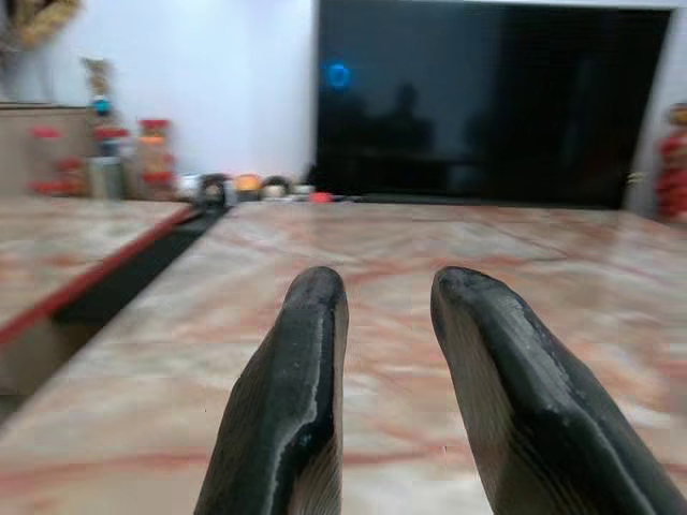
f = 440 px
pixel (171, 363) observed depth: 37.4 centimetres
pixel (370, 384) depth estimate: 34.9 centimetres
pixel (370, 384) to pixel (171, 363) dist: 17.4 centimetres
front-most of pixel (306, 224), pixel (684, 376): pixel (684, 376)
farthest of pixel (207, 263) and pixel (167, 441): pixel (207, 263)
